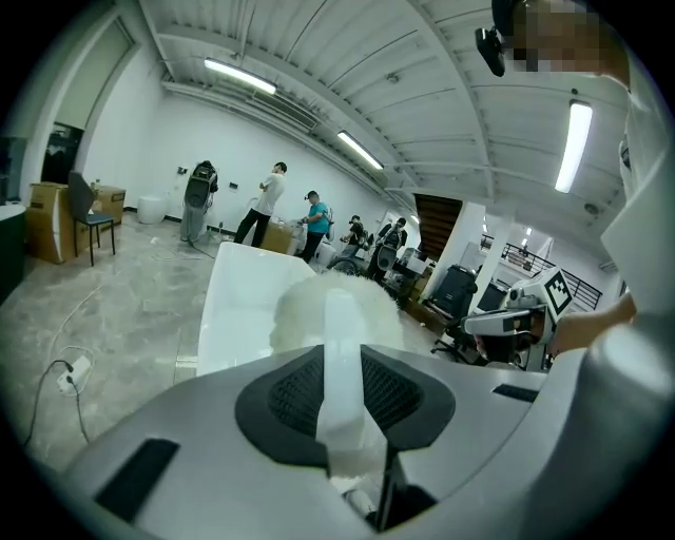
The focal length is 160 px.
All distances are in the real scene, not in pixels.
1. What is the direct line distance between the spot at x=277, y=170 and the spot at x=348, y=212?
2454 millimeters
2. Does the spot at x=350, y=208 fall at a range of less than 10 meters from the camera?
Yes
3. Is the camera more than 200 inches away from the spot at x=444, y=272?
No
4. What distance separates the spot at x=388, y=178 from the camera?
3869 millimeters
